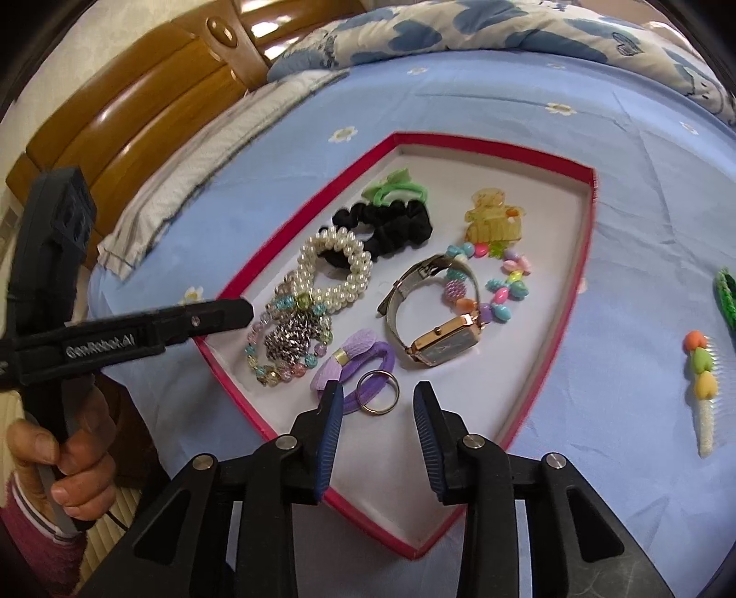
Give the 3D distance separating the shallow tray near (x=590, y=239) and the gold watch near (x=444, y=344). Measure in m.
The real-world distance between the shallow tray near (x=590, y=239) and the gold watch near (x=444, y=344) is approximately 0.110 m.
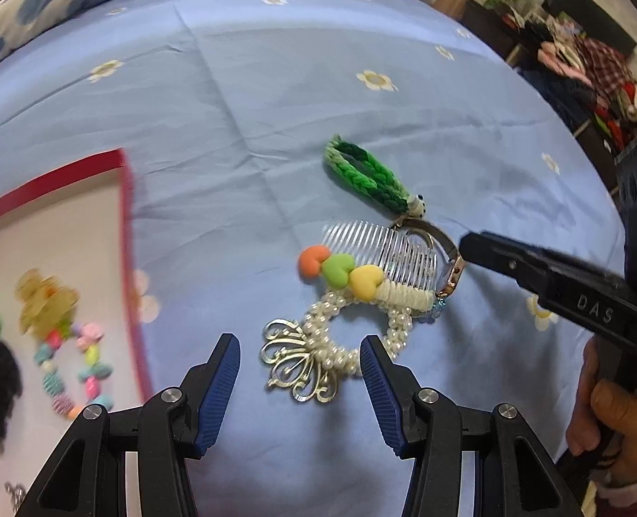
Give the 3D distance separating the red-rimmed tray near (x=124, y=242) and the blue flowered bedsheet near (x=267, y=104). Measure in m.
The real-world distance between the red-rimmed tray near (x=124, y=242) and the blue flowered bedsheet near (x=267, y=104) is approximately 0.170 m.
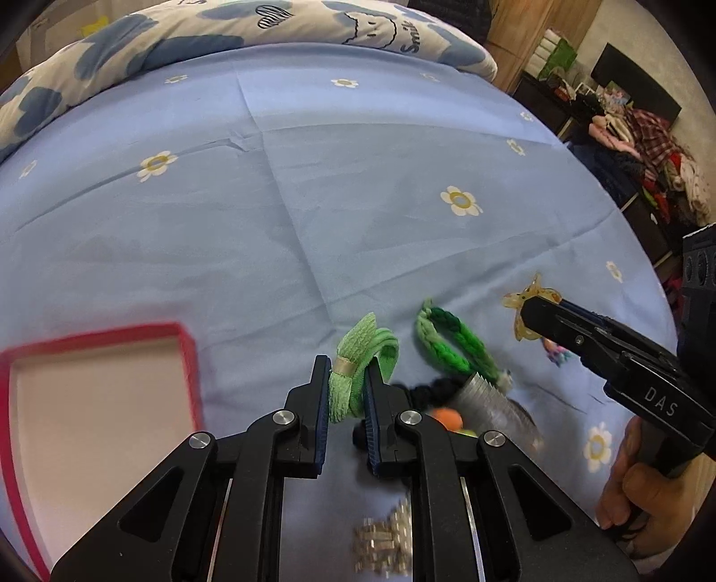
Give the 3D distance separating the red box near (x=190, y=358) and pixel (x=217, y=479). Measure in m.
The real-world distance between the red box near (x=190, y=358) and pixel (x=217, y=479) is approximately 0.091 m.
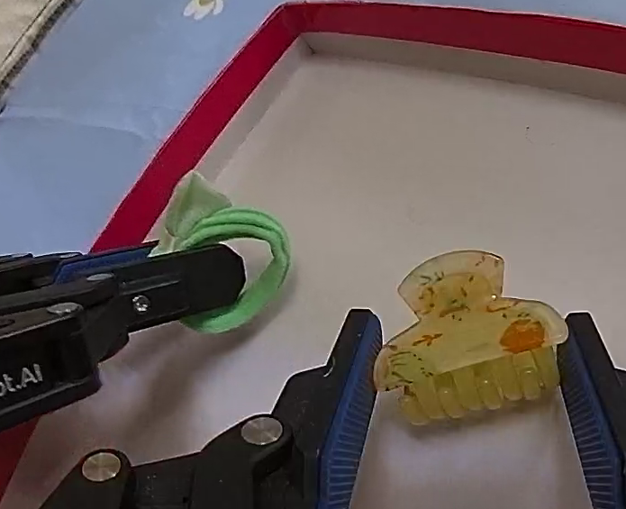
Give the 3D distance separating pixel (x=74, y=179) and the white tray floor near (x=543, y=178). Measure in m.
The real-world distance between pixel (x=74, y=179) and the white tray floor near (x=543, y=178) is approximately 0.258 m.
